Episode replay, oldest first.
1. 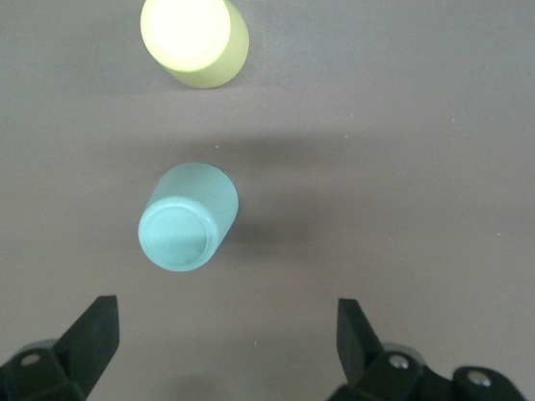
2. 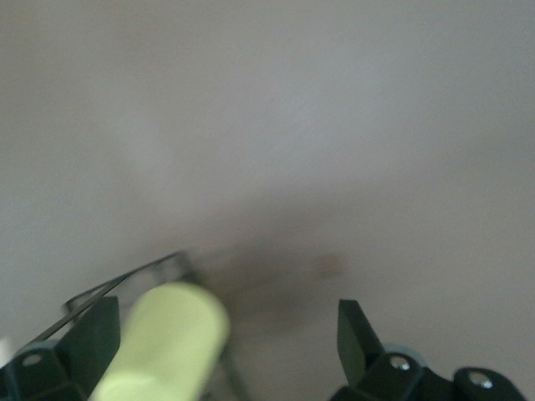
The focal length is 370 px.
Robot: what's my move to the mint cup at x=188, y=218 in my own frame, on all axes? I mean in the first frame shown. left: 0.035 m / up: 0.017 m / forward: 0.094 m
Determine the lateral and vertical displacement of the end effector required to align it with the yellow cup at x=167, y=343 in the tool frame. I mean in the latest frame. left: 0.044 m / down: 0.056 m
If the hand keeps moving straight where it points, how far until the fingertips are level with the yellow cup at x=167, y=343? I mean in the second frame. 0.063 m
